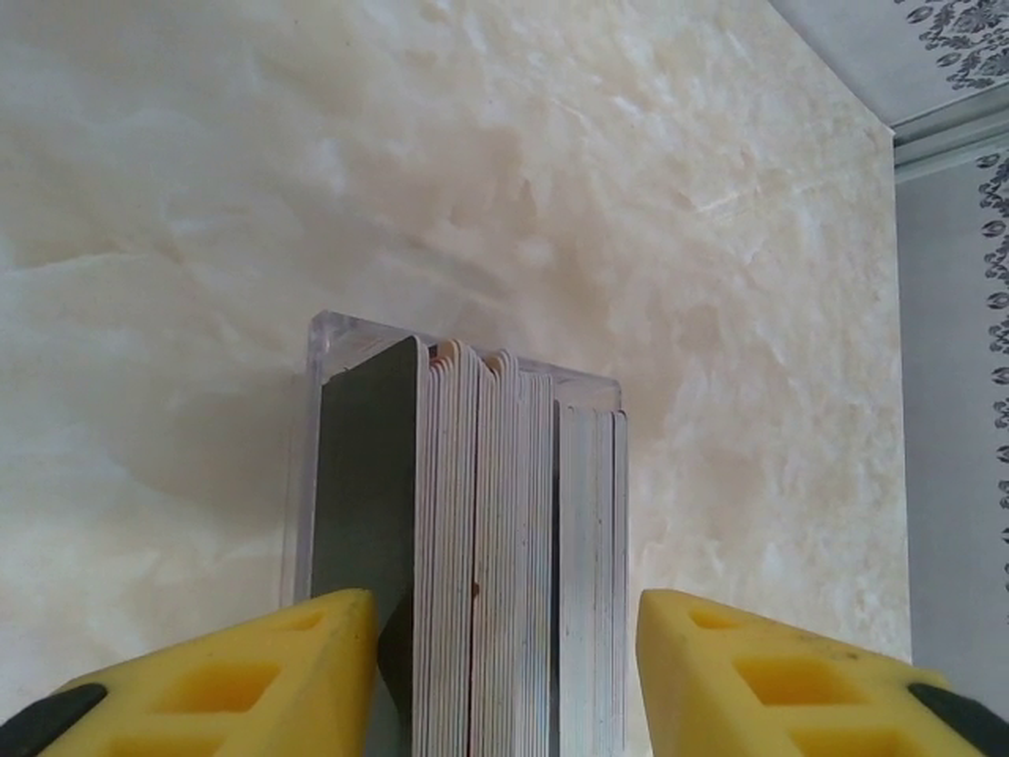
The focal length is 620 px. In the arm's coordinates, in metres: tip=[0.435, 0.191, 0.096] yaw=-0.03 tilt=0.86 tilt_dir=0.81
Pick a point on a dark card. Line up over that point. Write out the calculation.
Dark card: pixel (366, 491)
Going straight down, the gripper lands at: (469, 608)
Offset right in the picture ≈ -0.010 m
Offset up in the picture ≈ 0.019 m
Picture right, in the arm's axes = (cos(yaw), sin(yaw)) = (cos(-0.03), sin(-0.03)) = (1.000, -0.030)
Picture up, in the arm's axes = (-sin(yaw), cos(yaw)) = (0.030, 1.000)
Move = offset right × picture right + offset up × picture up = -0.010 × (1.000, -0.030) + 0.019 × (0.030, 1.000) = (-0.009, 0.019) m
Target = tip + move = (0.435, 0.191) + (-0.009, 0.019) = (0.426, 0.210) m
Length of the move = √((-0.009)² + 0.019²) = 0.021 m
Already lined up (within 0.02 m)? 0.021 ≥ 0.02, so no
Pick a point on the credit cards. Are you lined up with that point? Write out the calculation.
Credit cards: pixel (475, 538)
Going straight down, the gripper lands at: (469, 608)
Offset right in the picture ≈ 0.002 m
Offset up in the picture ≈ 0.011 m
Picture right, in the arm's axes = (cos(yaw), sin(yaw)) = (cos(-0.03), sin(-0.03)) = (1.000, -0.030)
Picture up, in the arm's axes = (-sin(yaw), cos(yaw)) = (0.030, 1.000)
Move = offset right × picture right + offset up × picture up = 0.002 × (1.000, -0.030) + 0.011 × (0.030, 1.000) = (0.002, 0.011) m
Target = tip + move = (0.435, 0.191) + (0.002, 0.011) = (0.437, 0.202) m
Length of the move = √(0.002² + 0.011²) = 0.011 m
Lined up (within 0.02 m)? 0.011 < 0.02, so yes
